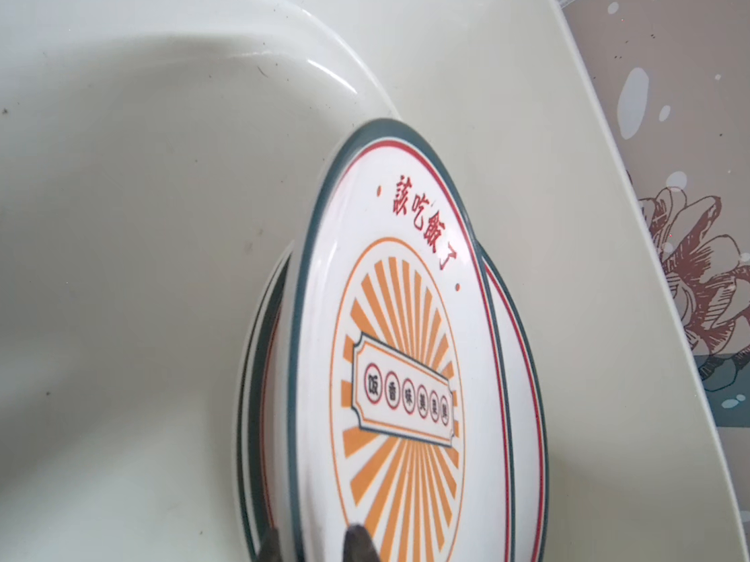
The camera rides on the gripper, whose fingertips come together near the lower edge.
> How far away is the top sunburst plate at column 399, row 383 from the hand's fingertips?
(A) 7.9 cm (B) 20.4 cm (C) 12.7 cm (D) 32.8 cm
A
